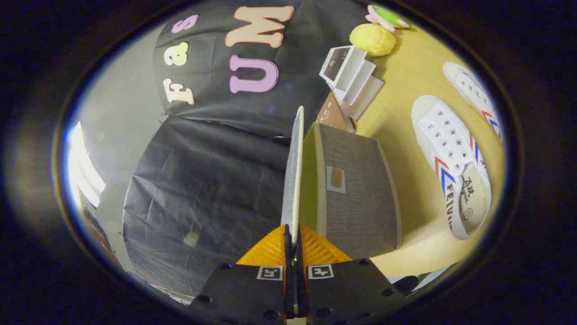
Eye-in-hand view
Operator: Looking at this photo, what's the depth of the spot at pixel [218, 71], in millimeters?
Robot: 685 millimeters
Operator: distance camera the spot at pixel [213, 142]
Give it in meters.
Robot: 1.099 meters
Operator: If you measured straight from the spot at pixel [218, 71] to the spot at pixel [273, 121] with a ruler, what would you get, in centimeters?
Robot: 60.6 centimeters
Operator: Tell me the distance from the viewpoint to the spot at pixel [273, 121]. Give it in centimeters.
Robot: 105.3 centimeters
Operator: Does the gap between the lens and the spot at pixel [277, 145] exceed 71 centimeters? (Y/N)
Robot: Y
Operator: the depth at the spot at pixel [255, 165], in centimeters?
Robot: 104.3 centimeters
